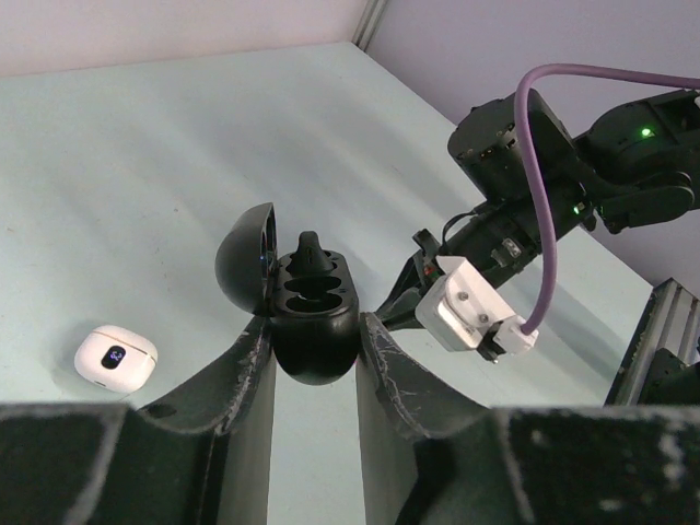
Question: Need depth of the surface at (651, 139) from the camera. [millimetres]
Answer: 325 millimetres, roughly.

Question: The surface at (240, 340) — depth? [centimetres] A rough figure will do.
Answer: It's about 12 centimetres away.

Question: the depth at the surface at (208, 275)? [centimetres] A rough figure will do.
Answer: Somewhere near 44 centimetres.

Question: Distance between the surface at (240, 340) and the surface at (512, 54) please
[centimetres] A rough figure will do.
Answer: About 86 centimetres apart.

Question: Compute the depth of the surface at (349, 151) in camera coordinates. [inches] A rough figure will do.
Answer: Around 27 inches.

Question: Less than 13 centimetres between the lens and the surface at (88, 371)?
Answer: No

